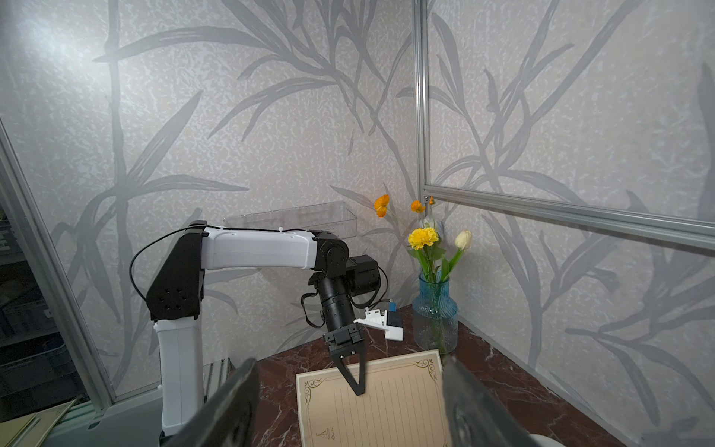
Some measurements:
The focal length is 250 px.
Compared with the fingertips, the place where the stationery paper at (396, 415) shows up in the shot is lower.
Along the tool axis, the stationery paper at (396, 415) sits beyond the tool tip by 18.5cm.
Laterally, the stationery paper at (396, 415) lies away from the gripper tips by 7.7cm right.
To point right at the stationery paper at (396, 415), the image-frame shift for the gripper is down.
